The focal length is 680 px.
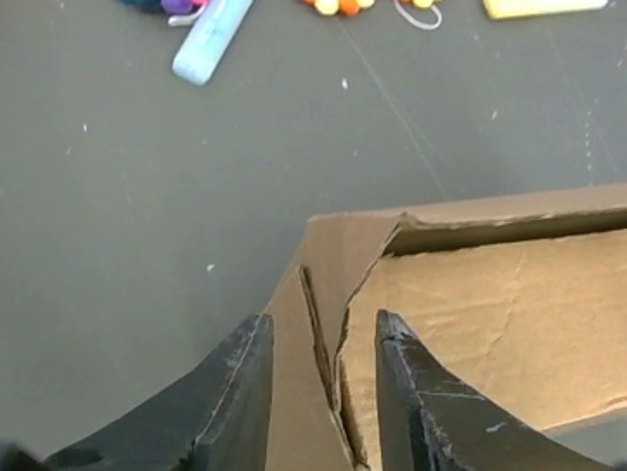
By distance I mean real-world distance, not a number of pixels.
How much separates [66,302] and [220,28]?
0.622 ft

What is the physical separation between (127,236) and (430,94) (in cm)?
23.0

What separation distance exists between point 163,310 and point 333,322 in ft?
0.659

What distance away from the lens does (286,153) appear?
417mm

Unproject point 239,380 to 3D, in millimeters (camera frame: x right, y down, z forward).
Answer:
(-11, 22, 103)

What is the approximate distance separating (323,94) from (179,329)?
18.1 cm

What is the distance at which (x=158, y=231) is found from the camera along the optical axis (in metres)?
0.373

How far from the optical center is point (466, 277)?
0.210 m

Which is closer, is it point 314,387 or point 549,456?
point 549,456

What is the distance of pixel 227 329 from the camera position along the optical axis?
14.38 inches

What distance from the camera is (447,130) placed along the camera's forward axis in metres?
0.462

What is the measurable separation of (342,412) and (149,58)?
29.5 cm

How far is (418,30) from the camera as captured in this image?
48.7 cm

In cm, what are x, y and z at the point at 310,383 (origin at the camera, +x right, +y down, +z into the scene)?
(-0.1, 4.3, 19.6)

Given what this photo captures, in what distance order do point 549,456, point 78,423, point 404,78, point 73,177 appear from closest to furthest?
point 549,456, point 78,423, point 73,177, point 404,78

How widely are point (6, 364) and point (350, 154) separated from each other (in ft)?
0.759

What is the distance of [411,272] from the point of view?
0.676 feet

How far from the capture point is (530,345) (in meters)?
0.205

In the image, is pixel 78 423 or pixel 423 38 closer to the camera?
pixel 78 423

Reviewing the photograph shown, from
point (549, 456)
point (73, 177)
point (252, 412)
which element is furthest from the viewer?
point (73, 177)

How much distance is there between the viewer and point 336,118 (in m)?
0.437

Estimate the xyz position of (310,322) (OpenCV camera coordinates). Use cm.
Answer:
(-0.1, 2.5, 19.2)

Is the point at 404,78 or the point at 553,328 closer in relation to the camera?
the point at 553,328
